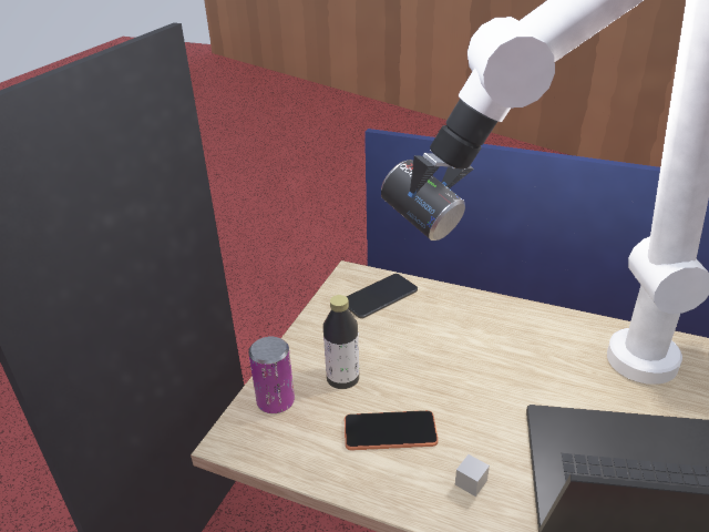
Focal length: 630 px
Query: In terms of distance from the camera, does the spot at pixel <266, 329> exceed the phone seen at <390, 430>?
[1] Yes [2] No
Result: [1] Yes
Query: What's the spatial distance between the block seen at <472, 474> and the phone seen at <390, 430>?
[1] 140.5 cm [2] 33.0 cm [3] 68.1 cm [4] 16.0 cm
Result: [4] 16.0 cm
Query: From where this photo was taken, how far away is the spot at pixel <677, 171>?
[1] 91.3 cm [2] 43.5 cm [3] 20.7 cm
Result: [1] 91.3 cm
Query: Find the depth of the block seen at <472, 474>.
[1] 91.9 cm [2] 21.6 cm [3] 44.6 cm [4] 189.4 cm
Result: [1] 91.9 cm
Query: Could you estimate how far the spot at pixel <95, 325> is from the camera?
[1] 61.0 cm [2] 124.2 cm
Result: [2] 124.2 cm
